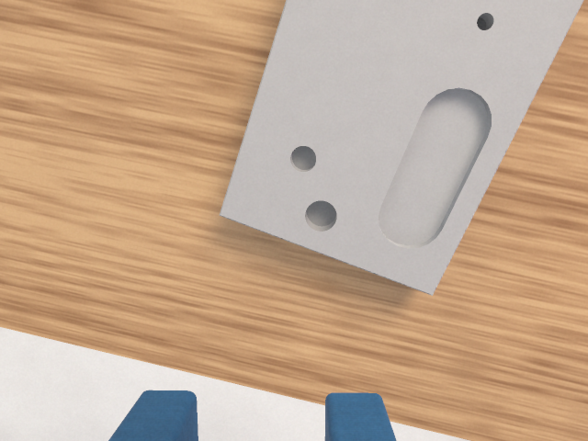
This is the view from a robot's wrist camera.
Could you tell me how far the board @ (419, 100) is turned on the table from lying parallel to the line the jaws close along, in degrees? 70 deg.
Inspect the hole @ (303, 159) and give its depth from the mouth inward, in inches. 0.2 inches.
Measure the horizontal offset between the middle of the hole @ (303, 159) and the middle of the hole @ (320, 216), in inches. 0.8 inches.
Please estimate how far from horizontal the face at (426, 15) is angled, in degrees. 0 deg.
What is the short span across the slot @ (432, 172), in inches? 0.8 inches.
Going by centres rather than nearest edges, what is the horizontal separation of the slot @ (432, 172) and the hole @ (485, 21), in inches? 1.8 inches.
